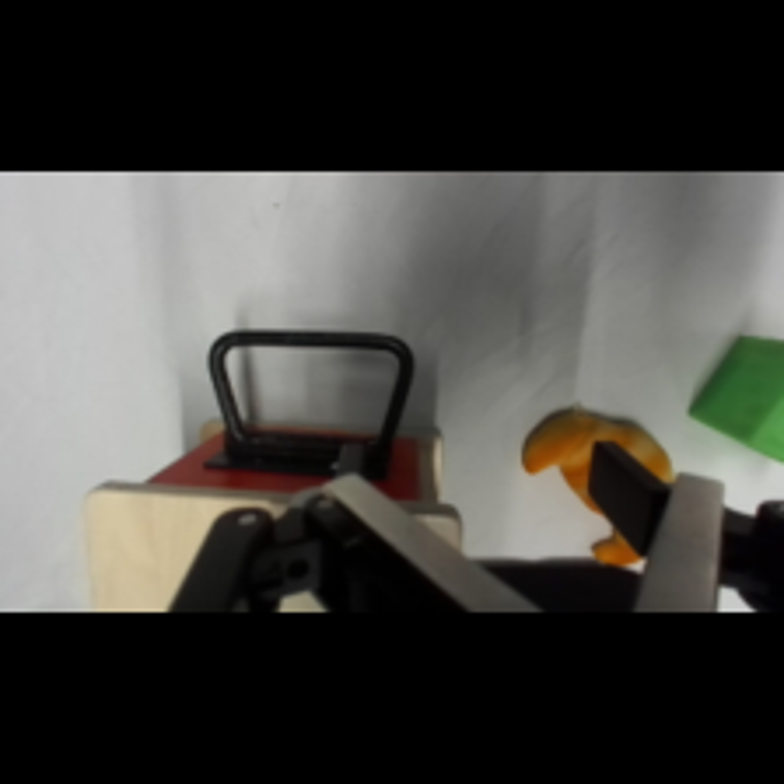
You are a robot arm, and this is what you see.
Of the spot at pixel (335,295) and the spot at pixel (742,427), the spot at pixel (742,427) is higher.
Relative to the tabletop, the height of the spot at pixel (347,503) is 6.6 in.
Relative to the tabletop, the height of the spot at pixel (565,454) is 0.7 in.
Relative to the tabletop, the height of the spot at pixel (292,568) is 6.6 in.
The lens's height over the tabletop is 10.2 in.
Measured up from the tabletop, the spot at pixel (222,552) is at 7.1 in.
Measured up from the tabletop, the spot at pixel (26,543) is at 0.0 in.
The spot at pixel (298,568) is 6.6 in above the tabletop.
